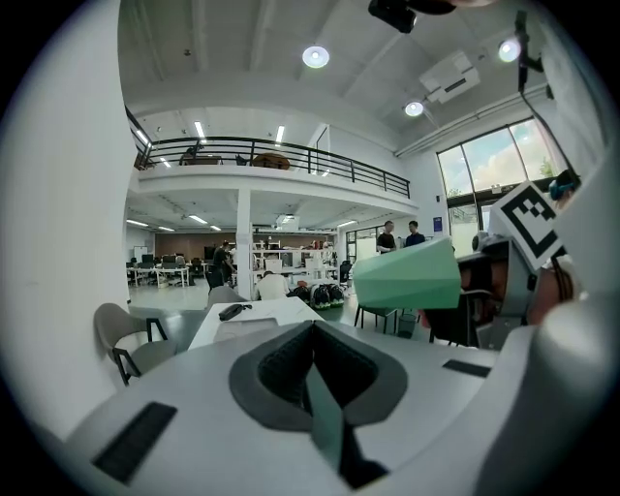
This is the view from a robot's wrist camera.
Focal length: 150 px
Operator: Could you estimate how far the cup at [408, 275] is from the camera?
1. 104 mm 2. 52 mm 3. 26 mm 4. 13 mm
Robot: 1
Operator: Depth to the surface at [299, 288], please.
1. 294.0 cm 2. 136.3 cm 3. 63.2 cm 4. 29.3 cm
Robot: 1
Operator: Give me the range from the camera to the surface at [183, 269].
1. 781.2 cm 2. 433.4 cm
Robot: 2
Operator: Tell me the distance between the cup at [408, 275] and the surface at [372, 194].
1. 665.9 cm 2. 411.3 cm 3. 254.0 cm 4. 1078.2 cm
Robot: 2
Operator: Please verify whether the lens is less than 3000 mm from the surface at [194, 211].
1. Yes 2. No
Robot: 2
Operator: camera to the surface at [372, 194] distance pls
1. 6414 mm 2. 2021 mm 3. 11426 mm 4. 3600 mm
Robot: 4
